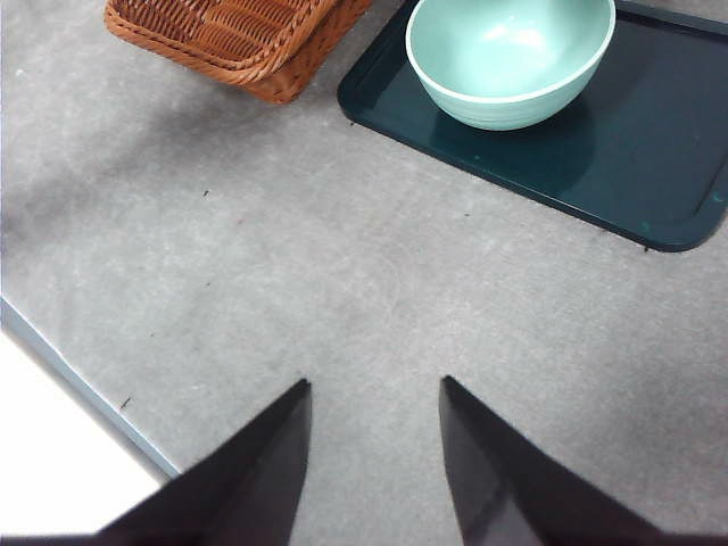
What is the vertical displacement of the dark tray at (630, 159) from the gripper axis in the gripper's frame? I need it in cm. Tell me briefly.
Target offset 2.3 cm up.
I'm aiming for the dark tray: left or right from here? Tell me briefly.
Right!
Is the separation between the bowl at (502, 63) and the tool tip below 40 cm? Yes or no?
Yes.
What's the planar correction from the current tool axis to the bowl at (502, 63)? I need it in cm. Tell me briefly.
Move the gripper 9.0 cm right and 7.8 cm up.
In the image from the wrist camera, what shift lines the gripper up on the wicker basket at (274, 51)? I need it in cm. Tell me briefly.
Move 6.6 cm left and 8.5 cm up.
